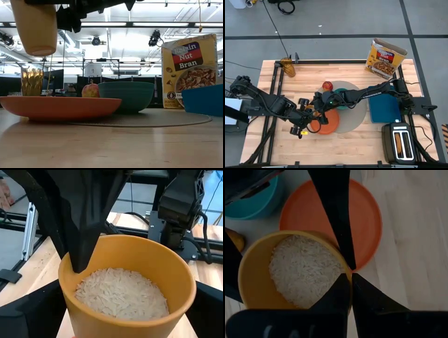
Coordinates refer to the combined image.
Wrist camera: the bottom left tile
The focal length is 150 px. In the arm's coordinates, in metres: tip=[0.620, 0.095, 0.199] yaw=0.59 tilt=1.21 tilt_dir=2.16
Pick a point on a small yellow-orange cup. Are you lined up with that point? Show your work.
Small yellow-orange cup: pixel (125, 292)
Spot straight below the gripper: (125, 285)
Offset right in the image: about 0.000 m
Offset up in the image: about -0.006 m
Image right, in the arm's axes = (cos(yaw), sin(yaw)) = (cos(0.59), sin(0.59)) = (0.831, 0.556)
Image up, in the arm's axes = (-sin(yaw), cos(yaw)) = (-0.556, 0.831)
Move = offset right * image right + offset up * image up = 0.000 * (0.831, 0.556) + (-0.006) * (-0.556, 0.831) = (0.003, -0.005) m
Goal = tip + move = (0.620, 0.095) + (0.003, -0.005) = (0.623, 0.090) m
Length of the move = sqrt(0.003^2 + (-0.005)^2) = 0.006 m
Lined up (within 0.02 m)? 0.006 < 0.02, so yes
